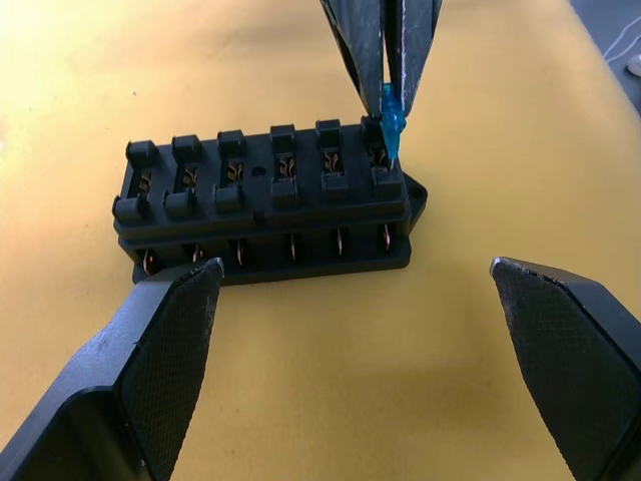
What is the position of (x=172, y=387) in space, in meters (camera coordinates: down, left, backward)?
(0.027, 0.027, -0.072)

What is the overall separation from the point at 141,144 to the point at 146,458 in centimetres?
9.6

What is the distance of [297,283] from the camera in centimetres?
13.7

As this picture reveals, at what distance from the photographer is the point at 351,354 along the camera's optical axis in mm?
122

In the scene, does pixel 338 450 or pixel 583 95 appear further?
pixel 583 95

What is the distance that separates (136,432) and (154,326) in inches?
0.65

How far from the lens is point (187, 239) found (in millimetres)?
119

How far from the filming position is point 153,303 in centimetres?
7.2

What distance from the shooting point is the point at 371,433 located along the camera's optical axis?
0.110 metres

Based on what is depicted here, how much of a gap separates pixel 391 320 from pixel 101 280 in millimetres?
103

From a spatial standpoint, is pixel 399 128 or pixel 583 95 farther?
pixel 583 95

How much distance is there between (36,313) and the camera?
0.135m

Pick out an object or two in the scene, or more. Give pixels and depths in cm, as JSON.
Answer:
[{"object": "small black slotted fuse box", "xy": [265, 206], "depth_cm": 11.8}]

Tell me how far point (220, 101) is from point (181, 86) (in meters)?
0.025

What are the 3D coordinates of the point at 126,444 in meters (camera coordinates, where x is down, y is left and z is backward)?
(0.032, 0.030, -0.062)

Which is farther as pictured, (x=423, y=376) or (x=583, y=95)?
(x=583, y=95)

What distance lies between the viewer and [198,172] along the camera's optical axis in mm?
127

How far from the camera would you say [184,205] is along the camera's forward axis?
4.46 inches
